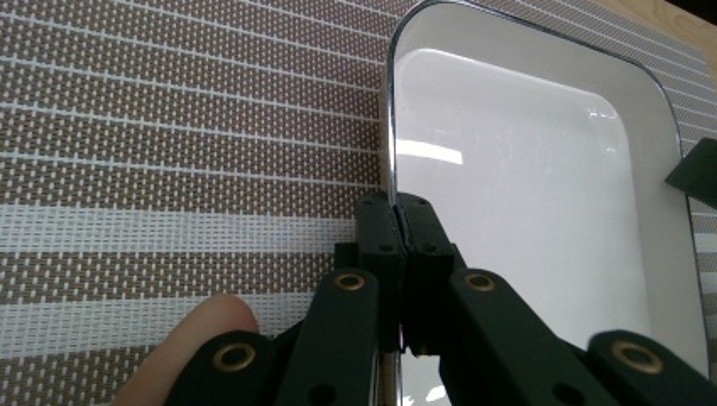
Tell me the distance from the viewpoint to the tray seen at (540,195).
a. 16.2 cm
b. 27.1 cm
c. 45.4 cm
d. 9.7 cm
a
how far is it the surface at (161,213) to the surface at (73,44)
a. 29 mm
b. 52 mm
b
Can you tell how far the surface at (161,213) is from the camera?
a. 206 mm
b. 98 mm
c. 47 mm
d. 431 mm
b
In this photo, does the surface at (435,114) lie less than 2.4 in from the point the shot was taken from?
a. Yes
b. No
b
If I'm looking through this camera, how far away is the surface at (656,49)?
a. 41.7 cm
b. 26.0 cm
b
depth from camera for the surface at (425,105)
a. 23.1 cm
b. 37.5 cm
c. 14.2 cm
c
